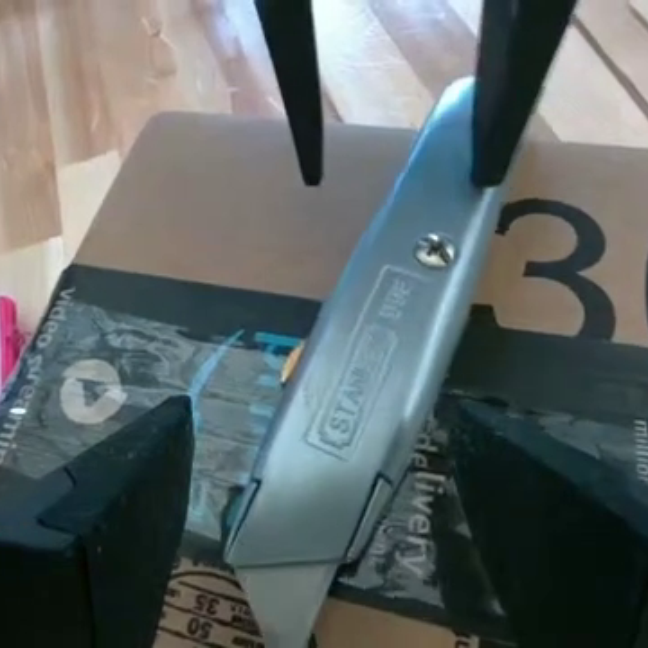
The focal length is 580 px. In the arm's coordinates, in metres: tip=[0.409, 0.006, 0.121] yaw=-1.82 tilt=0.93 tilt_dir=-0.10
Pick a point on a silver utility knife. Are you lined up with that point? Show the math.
Silver utility knife: pixel (364, 386)
Going straight down, the gripper lands at: (318, 462)
Error right in the image ≈ 0.011 m
Error up in the image ≈ 0.015 m
Image right, in the arm's axes = (cos(yaw), sin(yaw)) = (cos(-1.82), sin(-1.82)) = (-0.247, -0.969)
Image up, in the arm's axes = (-sin(yaw), cos(yaw)) = (0.969, -0.247)
Move = error right * image right + error up * image up = 0.011 * (-0.247, -0.969) + 0.015 * (0.969, -0.247) = (0.012, -0.014) m
Target = tip + move = (0.409, 0.006) + (0.012, -0.014) = (0.421, -0.008) m
Length of the move = sqrt(0.012^2 + (-0.014)^2) = 0.018 m
Lined up (within 0.02 m)? 0.018 < 0.02, so yes
